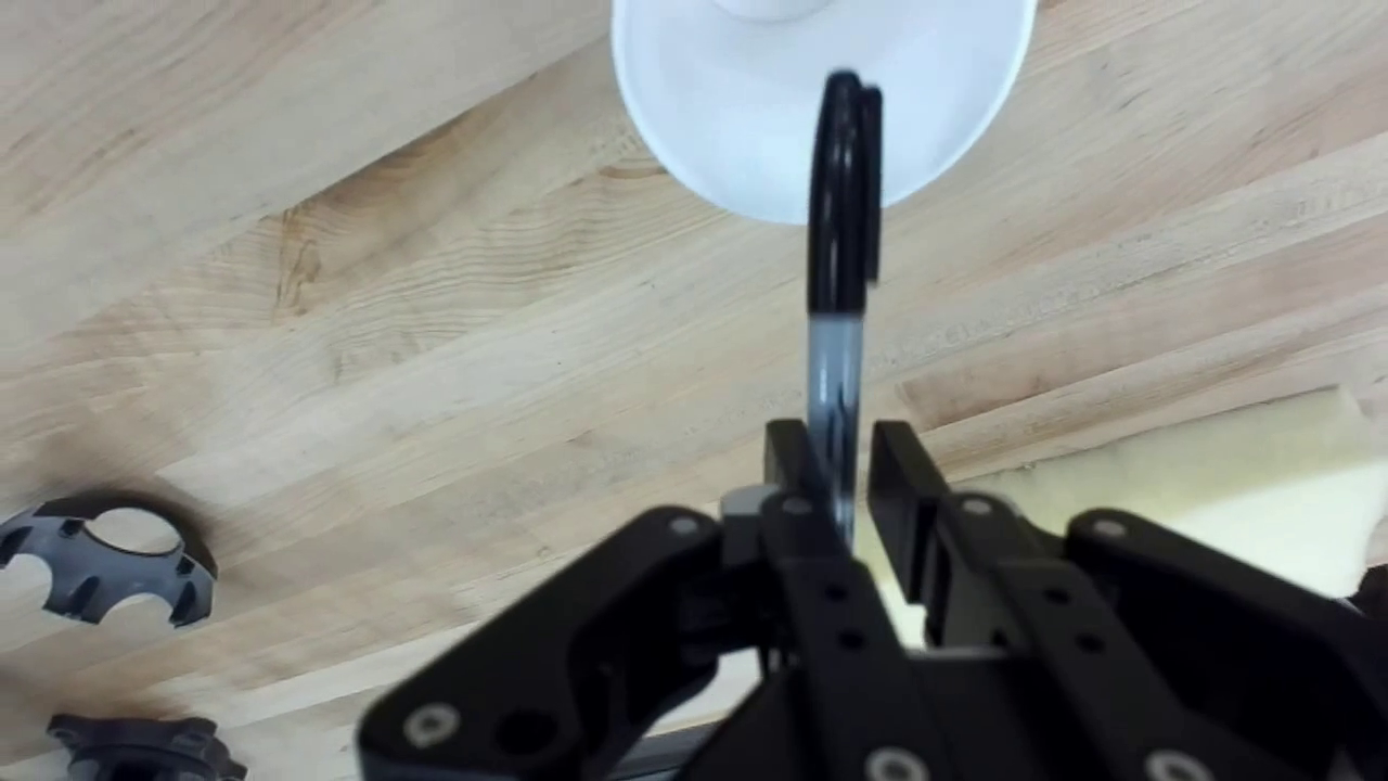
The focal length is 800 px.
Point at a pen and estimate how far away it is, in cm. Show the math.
Position in the image: (835, 218)
Opposite edges: (807, 305), (865, 307)
Apparent size = √((865 − 807)² + (307 − 305)²) = 58 px
Actual size ≈ 1.1 cm
Depth = focal length × actual size / apparent size = 800 × 1.1 / 58 = 15.2 cm
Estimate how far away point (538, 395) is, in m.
0.393
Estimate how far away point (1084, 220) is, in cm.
33.0
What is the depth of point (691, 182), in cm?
19.2
